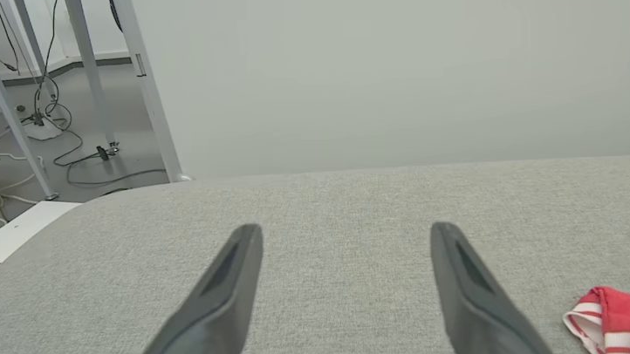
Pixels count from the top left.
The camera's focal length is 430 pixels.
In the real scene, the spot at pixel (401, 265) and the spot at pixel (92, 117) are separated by 2061 mm, point to point.
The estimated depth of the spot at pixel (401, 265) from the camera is 303 mm.
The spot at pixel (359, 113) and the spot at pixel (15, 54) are 2618 mm apart.
